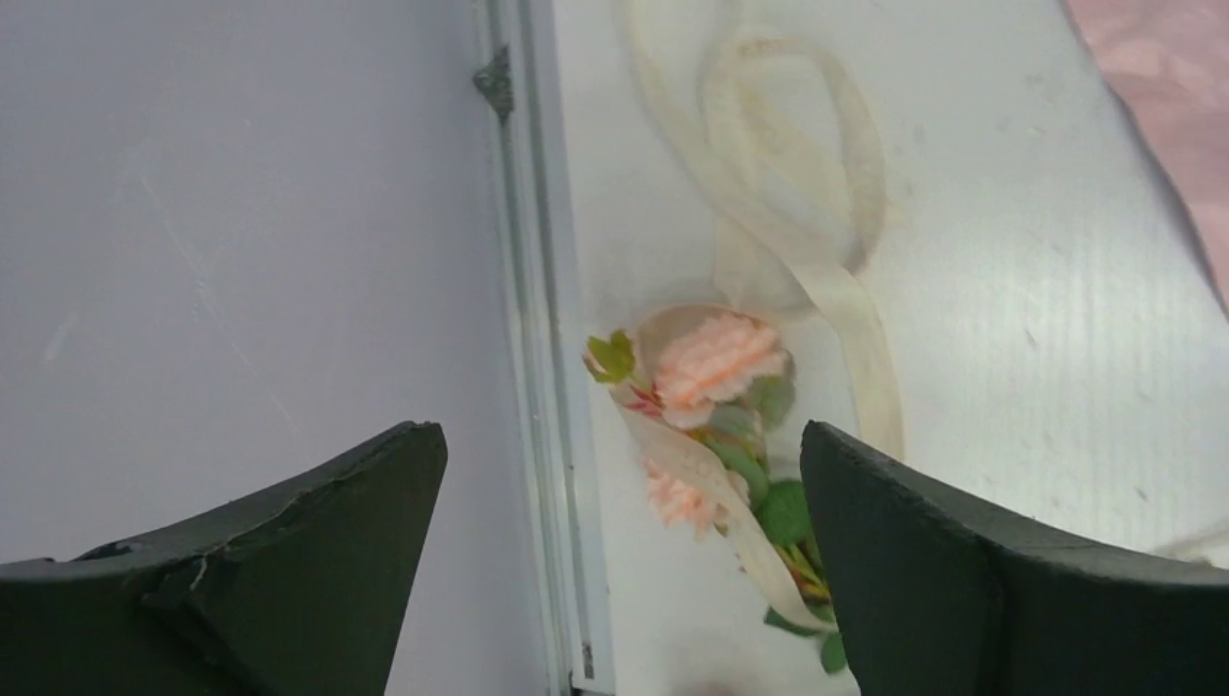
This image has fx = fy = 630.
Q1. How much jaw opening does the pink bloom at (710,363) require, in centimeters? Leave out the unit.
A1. 4.1

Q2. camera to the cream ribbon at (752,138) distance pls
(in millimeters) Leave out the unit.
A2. 349

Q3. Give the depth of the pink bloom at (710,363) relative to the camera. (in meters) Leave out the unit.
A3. 0.324

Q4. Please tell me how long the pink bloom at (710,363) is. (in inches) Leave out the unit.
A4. 2.7

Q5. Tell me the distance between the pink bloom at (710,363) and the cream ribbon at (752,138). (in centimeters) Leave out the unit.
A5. 13.3

